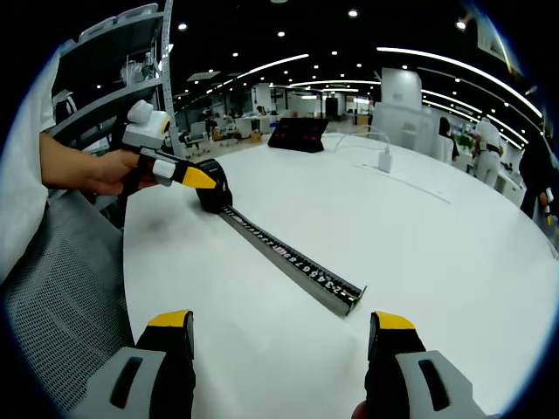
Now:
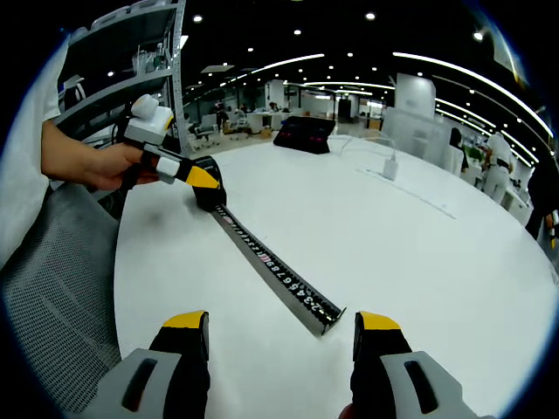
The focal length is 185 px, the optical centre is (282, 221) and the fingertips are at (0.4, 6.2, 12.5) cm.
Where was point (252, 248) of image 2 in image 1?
[267, 243]
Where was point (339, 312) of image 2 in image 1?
[360, 292]
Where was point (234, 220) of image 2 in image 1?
[244, 219]
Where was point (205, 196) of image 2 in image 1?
[208, 198]
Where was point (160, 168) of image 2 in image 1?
[156, 171]
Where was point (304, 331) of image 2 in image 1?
[324, 318]
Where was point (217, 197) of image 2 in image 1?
[223, 199]
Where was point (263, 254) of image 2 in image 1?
[278, 247]
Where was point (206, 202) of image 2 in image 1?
[211, 203]
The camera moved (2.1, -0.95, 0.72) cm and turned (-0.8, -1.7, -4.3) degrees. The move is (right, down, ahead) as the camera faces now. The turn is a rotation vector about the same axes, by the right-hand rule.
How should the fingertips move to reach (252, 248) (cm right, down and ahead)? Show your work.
Match in image 1: (267, 243)
Lens distortion: small
Corrected for the turn = (267, 243) rotated by (0.8, 1.7, 4.3) degrees = (271, 239)
Parallax in x = 271 - 252 = 19 px
Pixels from centre = 271 - 282 = -11 px
Depth = (focal length * move right - pixels from centre * move ahead) / parallax = (185 * 2.1 - (-11) * 0.72) / 19 = (388.5 - (-7.92)) / 19 = 396.42 / 19 = 20.9 cm
Right of the camera = (x - centre x) * depth / focal length = (252 - 282) * 20.9 / 185 = -3.4 cm
Down from the camera = (y - centre y) * depth / focal length = (248 - 221) * 20.9 / 185 = 3.1 cm
From the fingertips = (right, down, depth) - fingertips = (-3.4, 3.1, 20.9) - (0.4, 6.2, 12.5) = (-3.8, -3.1, 8.4) cm
Between the fingers? no
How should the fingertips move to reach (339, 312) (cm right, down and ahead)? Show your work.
Match in image 1: (360, 292)
Lens distortion: too large to triangulate
Depth by eye: about 13.8 cm
Right of the camera: about 4.8 cm
Down from the camera: about 7.7 cm
From the fingertips = (right, down, depth) - fingertips = (4.8, 7.7, 13.8) - (0.4, 6.2, 12.5) = (4.4, 1.5, 1.3) cm
Between the fingers? maybe
